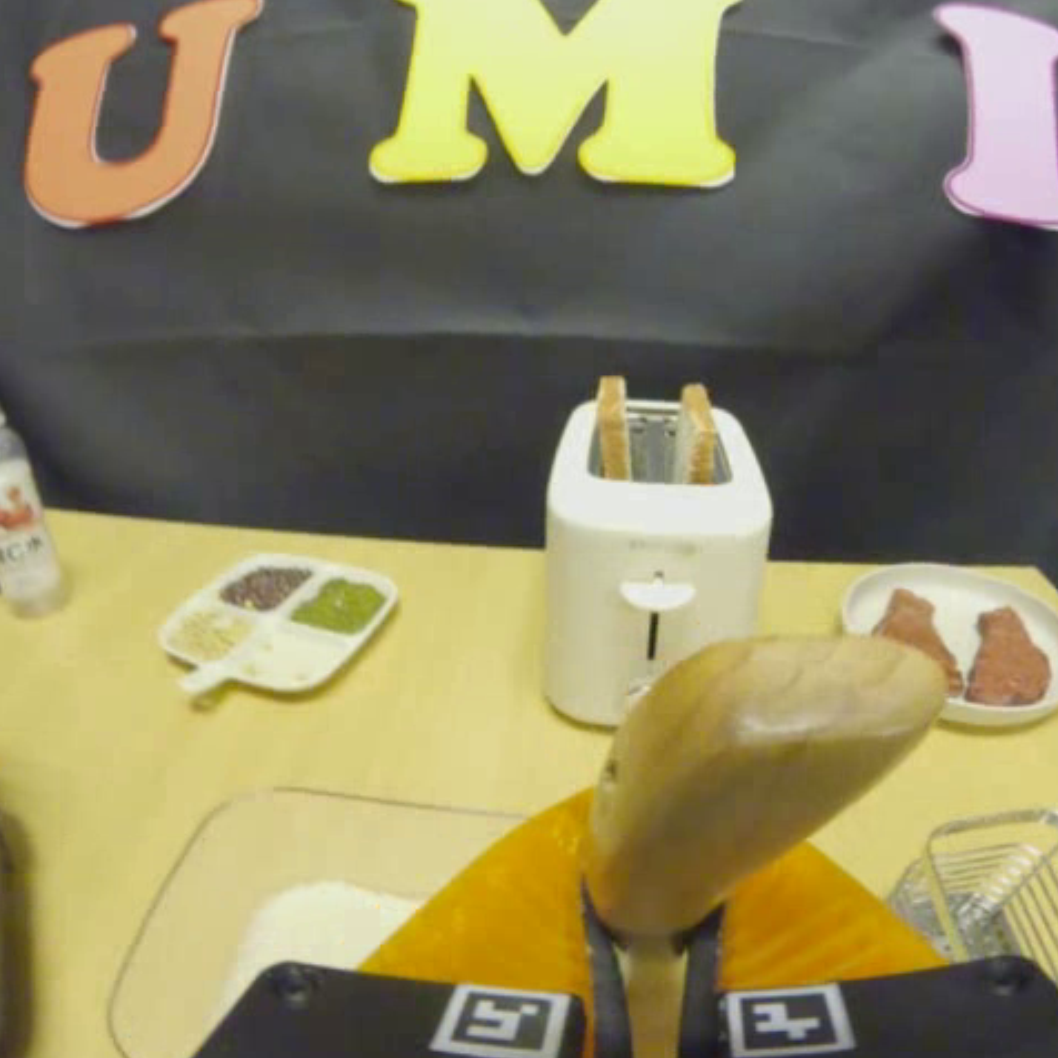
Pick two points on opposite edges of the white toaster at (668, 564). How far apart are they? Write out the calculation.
True span ≈ 11.6 cm
Edge pixels: (548, 561), (763, 567)
Apparent span = sqrt((763 - 548)^2 + (567 - 561)^2) = 215 px
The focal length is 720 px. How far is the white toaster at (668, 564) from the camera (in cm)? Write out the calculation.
Distance from the camera = focal length * true span / apparent span = 720 * 11.6 / 215 = 38.8 cm
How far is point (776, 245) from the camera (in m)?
0.632
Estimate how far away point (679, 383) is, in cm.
68.0
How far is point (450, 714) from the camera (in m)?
0.424
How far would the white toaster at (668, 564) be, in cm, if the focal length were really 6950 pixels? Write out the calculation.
Distance from the camera = focal length * true span / apparent span = 6950 * 11.6 / 215 = 375.0 cm
